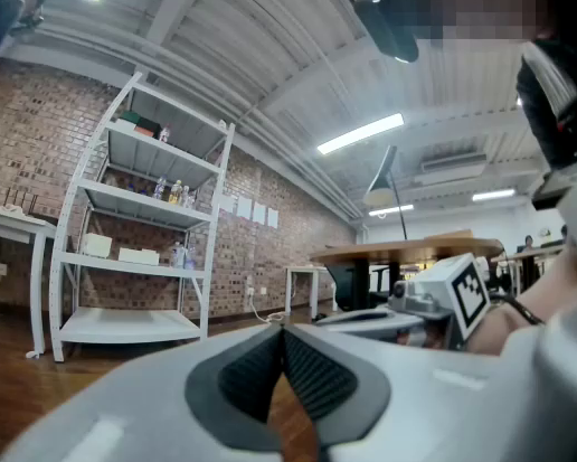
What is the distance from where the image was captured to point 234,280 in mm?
1837

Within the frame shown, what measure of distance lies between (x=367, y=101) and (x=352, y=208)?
2754 millimetres

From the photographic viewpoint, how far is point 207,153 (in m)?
1.556

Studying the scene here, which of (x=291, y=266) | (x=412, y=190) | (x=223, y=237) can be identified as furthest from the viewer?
(x=412, y=190)

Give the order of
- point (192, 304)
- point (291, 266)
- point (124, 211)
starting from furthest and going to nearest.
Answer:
1. point (291, 266)
2. point (192, 304)
3. point (124, 211)

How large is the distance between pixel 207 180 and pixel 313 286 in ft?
5.959

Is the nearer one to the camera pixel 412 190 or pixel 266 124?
pixel 266 124

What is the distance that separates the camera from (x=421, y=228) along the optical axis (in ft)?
13.958

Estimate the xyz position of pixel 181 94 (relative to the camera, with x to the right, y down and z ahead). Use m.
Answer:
(-1.227, -1.679, 1.485)

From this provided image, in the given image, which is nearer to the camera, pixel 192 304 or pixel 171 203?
pixel 171 203

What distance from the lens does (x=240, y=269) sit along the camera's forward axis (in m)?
1.933

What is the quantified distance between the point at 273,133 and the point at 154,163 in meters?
1.669

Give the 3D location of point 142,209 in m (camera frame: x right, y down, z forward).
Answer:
(-1.057, -0.173, 0.970)

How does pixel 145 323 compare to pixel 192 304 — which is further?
pixel 192 304

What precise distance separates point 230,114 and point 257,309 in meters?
2.497

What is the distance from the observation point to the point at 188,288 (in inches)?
55.11

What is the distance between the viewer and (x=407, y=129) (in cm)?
223.5

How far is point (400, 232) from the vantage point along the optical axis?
4.567 m

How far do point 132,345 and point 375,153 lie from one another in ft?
13.541

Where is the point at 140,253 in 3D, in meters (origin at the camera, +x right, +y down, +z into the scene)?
(-0.893, 0.126, 0.792)

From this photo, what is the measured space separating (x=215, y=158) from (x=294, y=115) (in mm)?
1304

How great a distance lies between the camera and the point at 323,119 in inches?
89.02

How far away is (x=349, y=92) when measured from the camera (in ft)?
5.912
